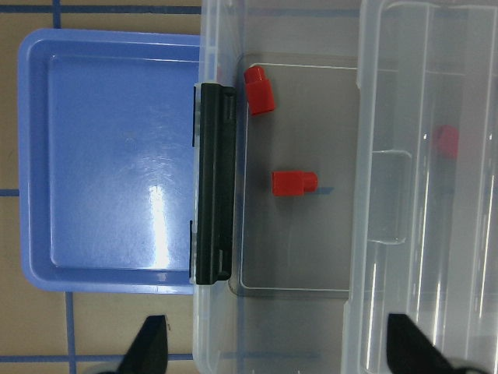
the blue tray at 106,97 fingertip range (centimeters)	41.8
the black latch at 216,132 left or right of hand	left
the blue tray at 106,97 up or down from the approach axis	up
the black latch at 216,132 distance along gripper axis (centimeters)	16.6
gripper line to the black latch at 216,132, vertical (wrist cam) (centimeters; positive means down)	-9.0
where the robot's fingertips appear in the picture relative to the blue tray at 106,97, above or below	below
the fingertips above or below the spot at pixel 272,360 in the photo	above
